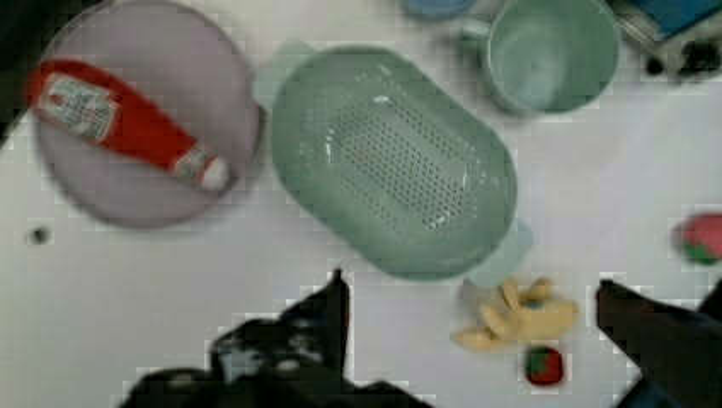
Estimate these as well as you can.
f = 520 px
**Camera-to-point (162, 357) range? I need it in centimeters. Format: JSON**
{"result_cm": 56.7}

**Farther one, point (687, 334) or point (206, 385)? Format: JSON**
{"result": "point (687, 334)"}

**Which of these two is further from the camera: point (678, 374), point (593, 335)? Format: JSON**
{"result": "point (593, 335)"}

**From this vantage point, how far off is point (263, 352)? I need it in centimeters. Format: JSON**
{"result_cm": 10.8}

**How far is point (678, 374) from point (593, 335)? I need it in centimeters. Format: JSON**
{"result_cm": 49.6}

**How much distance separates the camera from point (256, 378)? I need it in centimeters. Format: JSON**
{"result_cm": 10.4}

